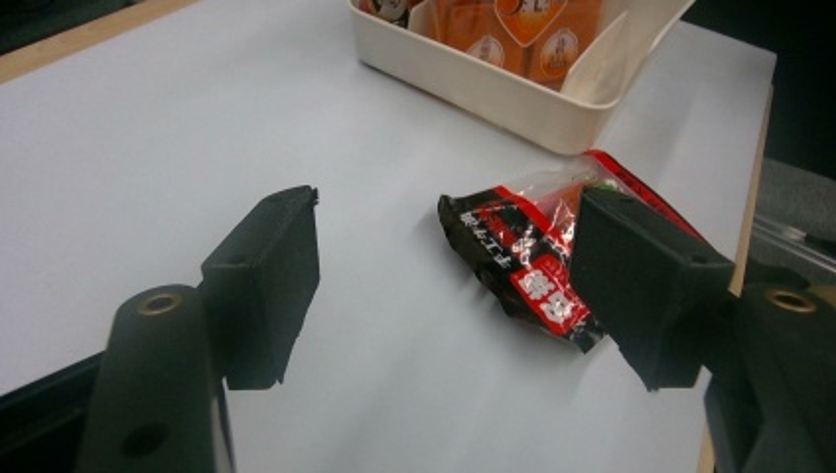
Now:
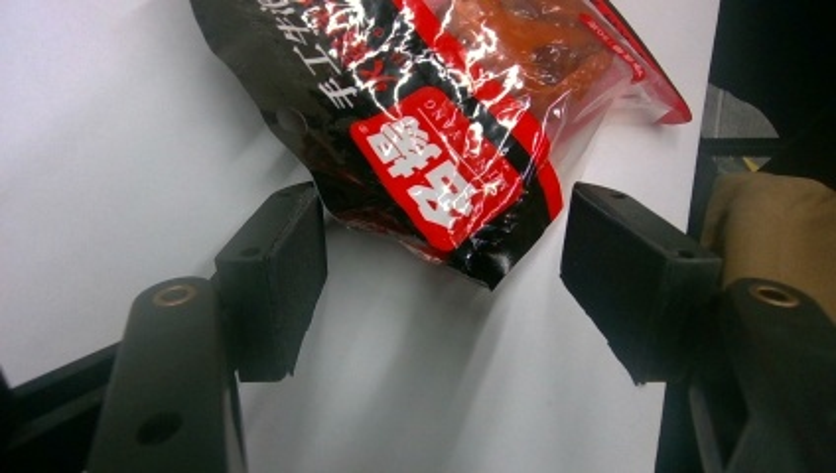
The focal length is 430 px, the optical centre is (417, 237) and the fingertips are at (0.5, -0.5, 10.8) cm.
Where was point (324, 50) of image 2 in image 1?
[494, 240]
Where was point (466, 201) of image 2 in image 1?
[569, 310]
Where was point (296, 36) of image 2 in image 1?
[482, 235]
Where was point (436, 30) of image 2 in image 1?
[549, 226]
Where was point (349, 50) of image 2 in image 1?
[506, 239]
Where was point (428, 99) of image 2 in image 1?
[546, 260]
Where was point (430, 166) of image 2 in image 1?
[550, 293]
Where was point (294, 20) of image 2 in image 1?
[479, 227]
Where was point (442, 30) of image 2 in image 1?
[552, 226]
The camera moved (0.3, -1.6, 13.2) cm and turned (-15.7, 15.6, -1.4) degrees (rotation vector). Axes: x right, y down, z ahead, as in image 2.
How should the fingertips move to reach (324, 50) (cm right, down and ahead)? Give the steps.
Same point in image 1: (494, 240)
Lens distortion: small
Without the rotation = (494, 240) rotated by (15.7, -15.6, 1.4) degrees = (377, 120)
Disparity in y = 120 − 50 = 70 px
Pixels from centre = 120 − 237 = -117 px
Depth = (focal length × move down − pixels from centre × move ahead) / disparity = (430 × (-1.6) − (-117) × 13.2) / 70 = (-688 − (-1544.4)) / 70 = 856.4 / 70 = 12.2 cm
Right of the camera = (x − centre x) × depth / focal length = (324 − 417) × 12.2 / 430 = -2.6 cm
Down from the camera = (y − centre y) × depth / focal length = (50 − 237) × 12.2 / 430 = -5.3 cm
From the fingertips = (right, down, depth) − fingertips = (-2.6, -5.3, 12.2) − (0.5, -0.5, 10.8) = (-3.1, -4.8, 1.4) cm
If I closed now, would that point be between the fingertips? no
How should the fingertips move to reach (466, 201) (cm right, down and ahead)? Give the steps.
Same point in image 1: (569, 310)
Lens distortion: small
Without the rotation = (569, 310) rotated by (15.7, -15.6, 1.4) degrees = (444, 192)
Disparity in x = 444 − 466 = -22 px
Pixels from centre = 444 − 417 = 27 px
Depth = (focal length × move right − pixels from centre × move ahead) / disparity = (430 × 0.3 − 27 × 13.2) / (-22) = (129 − 356.4) / (-22) = -227.4 / (-22) = 10.3 cm
Right of the camera = (x − centre x) × depth / focal length = (466 − 417) × 10.3 / 430 = 1.2 cm
Down from the camera = (y − centre y) × depth / focal length = (201 − 237) × 10.3 / 430 = -0.9 cm
From the fingertips = (right, down, depth) − fingertips = (1.2, -0.9, 10.3) − (0.5, -0.5, 10.8) = (0.7, -0.4, -0.5) cm
If I closed now, would that point be between the fingertips? yes
